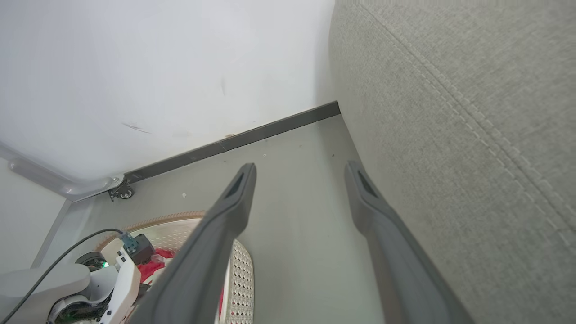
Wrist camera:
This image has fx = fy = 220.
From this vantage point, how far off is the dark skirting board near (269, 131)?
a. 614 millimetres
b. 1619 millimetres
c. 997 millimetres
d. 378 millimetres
a. 614 millimetres

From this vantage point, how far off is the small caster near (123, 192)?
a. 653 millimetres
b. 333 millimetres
a. 653 millimetres

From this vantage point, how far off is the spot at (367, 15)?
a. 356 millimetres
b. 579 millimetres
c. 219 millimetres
c. 219 millimetres

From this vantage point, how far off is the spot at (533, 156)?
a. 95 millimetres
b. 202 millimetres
a. 95 millimetres

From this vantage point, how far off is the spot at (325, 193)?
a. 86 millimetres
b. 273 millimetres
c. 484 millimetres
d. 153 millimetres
c. 484 millimetres

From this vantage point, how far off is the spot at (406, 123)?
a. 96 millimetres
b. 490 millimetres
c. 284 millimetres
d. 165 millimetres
d. 165 millimetres

